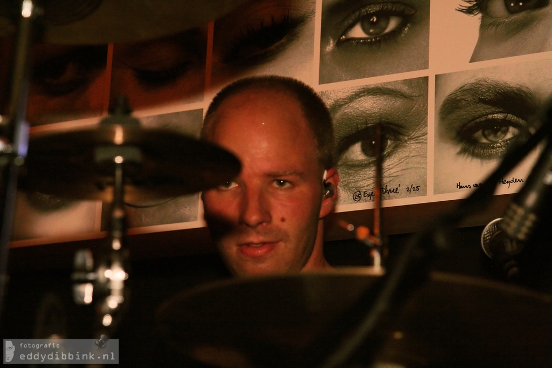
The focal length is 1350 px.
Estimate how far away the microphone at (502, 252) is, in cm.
145.6
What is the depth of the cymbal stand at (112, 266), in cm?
115.3
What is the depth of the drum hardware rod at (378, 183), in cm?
117.7
